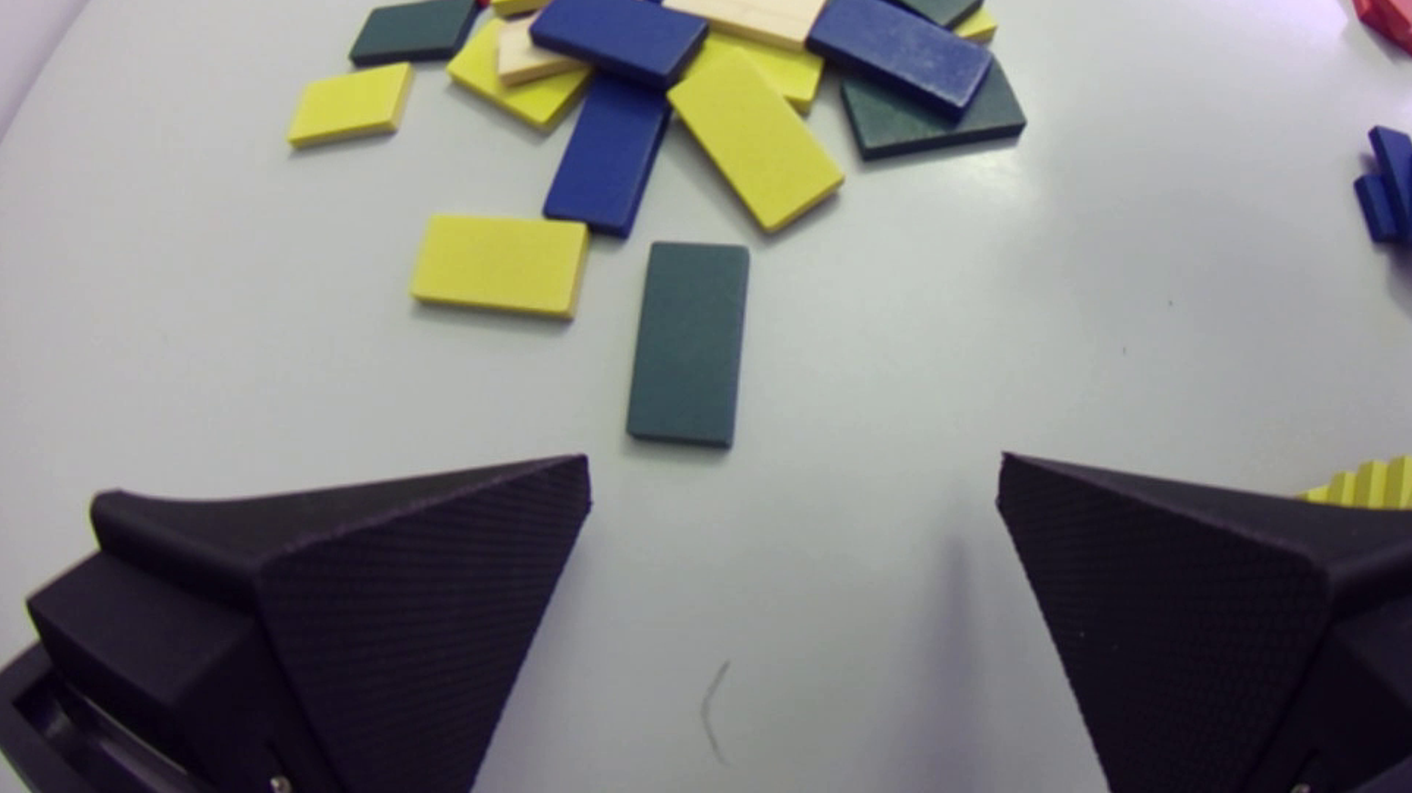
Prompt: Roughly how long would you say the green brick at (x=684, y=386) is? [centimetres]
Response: 4.2 centimetres

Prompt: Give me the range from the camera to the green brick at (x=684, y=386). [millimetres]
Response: 132 millimetres

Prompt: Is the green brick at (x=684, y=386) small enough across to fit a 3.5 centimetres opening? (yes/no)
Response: Yes

